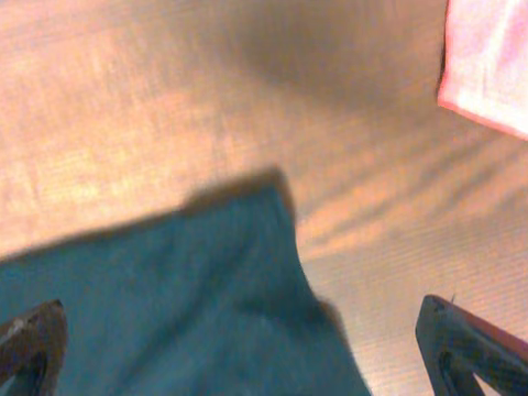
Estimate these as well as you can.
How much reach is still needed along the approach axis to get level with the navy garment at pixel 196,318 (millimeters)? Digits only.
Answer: 122
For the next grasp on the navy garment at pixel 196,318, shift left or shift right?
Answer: left
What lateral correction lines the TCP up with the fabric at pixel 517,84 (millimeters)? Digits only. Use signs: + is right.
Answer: 181
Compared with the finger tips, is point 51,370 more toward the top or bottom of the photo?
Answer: bottom
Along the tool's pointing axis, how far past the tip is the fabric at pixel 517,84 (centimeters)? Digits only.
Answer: 17.0
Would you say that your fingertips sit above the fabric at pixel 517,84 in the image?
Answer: no
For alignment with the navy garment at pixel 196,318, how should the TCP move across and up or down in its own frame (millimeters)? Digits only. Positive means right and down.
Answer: -31, 113
